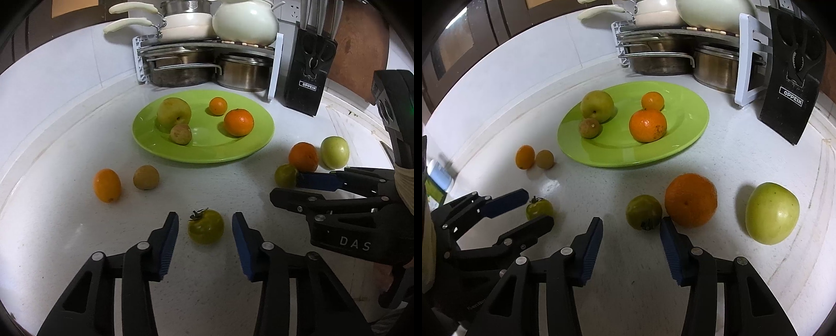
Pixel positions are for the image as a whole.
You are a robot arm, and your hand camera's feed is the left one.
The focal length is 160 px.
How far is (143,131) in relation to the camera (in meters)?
0.208

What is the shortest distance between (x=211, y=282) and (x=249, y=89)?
40.8 centimetres

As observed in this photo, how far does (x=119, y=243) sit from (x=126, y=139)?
163 millimetres

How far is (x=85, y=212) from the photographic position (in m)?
0.140

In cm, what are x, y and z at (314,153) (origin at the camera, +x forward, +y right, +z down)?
(15.5, 12.8, -2.6)

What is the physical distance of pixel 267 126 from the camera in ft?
0.706

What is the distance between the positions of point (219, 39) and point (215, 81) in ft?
0.468

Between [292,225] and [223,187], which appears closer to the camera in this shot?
[292,225]

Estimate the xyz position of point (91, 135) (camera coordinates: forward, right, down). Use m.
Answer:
(0.241, -0.217, -0.077)

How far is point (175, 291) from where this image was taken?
0.326 ft

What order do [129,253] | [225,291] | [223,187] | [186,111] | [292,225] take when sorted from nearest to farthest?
[129,253]
[225,291]
[292,225]
[223,187]
[186,111]

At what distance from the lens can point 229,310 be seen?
0.290ft

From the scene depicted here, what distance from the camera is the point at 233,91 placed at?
36.0 centimetres

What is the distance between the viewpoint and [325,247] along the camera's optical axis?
6.4cm

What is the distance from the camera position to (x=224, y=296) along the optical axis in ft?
0.317

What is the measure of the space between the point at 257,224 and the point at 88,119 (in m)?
0.409

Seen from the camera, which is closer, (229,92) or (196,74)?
(229,92)
